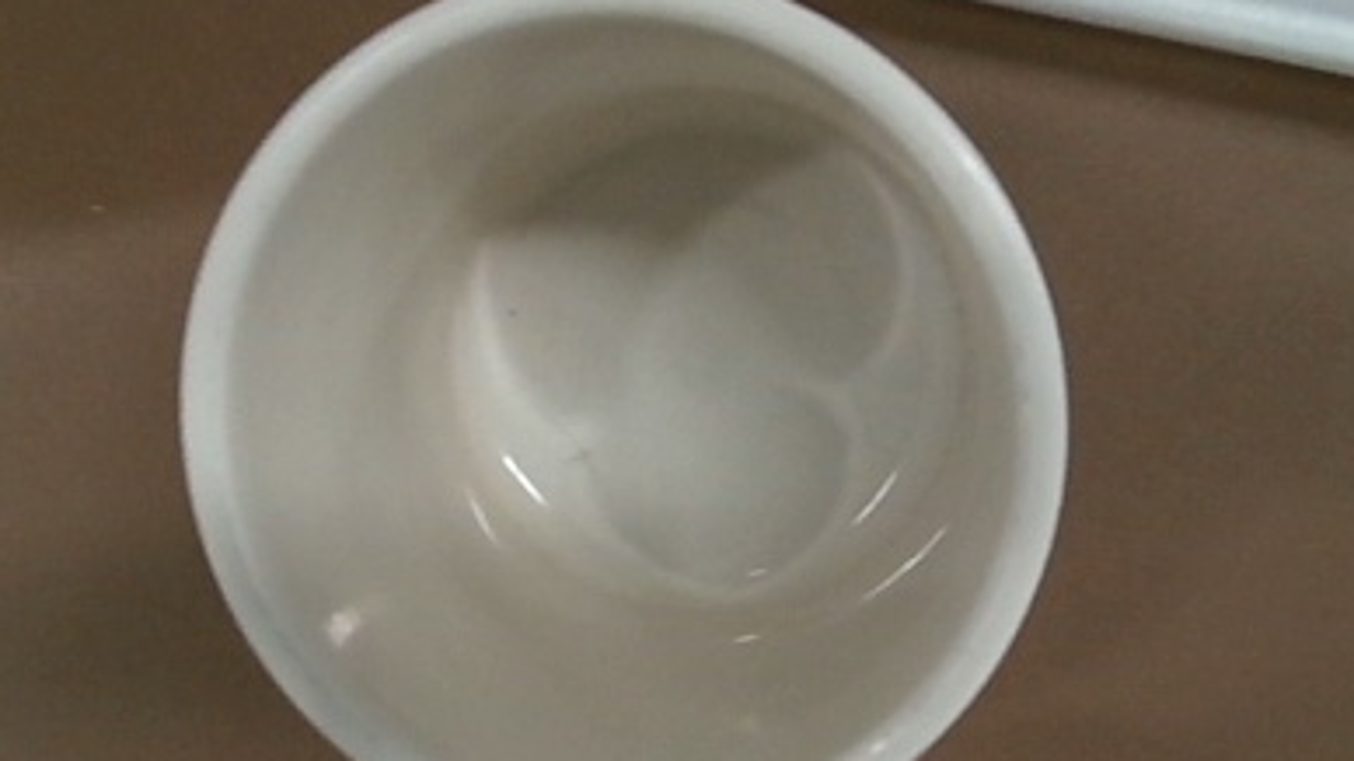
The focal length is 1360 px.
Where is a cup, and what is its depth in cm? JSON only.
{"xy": [626, 368], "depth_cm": 20.0}
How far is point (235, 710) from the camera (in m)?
0.23
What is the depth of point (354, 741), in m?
0.15
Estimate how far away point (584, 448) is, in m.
0.20
